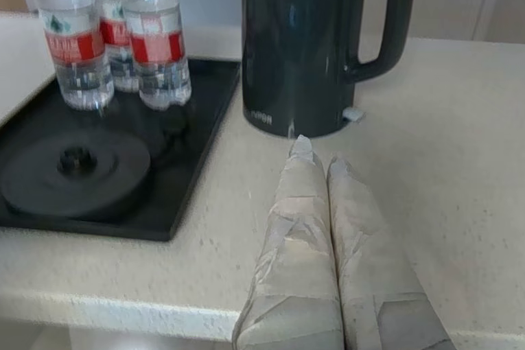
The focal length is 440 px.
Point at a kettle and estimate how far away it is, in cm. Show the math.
Pixel: (304, 70)
Edges: (242, 45), (404, 45)
Apparent size = 404 - 242 = 162 px
Real size: about 17.2 cm
Distance from the camera = focal length * real size / apparent size = 440 * 17.2 / 162 = 46.7 cm
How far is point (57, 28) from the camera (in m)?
0.482
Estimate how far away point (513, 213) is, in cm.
41.7
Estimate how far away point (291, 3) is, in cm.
42.5
